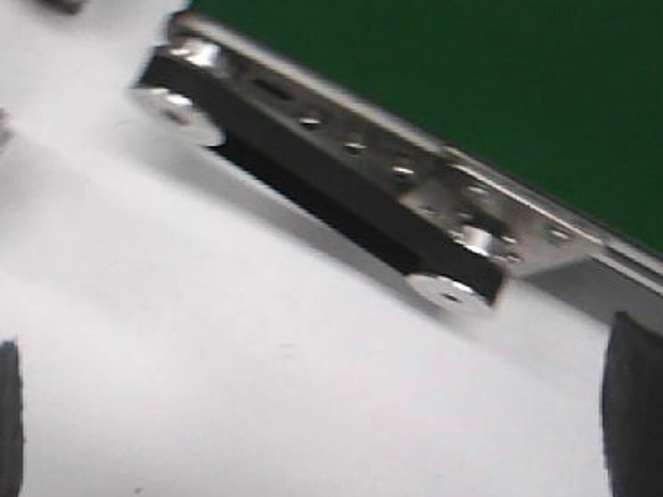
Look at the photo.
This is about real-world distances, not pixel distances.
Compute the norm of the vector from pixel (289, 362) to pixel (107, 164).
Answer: 8.8 cm
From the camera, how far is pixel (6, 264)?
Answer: 27.6 cm
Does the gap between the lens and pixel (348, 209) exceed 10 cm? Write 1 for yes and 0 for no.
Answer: 1
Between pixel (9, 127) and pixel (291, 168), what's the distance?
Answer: 10.6 cm
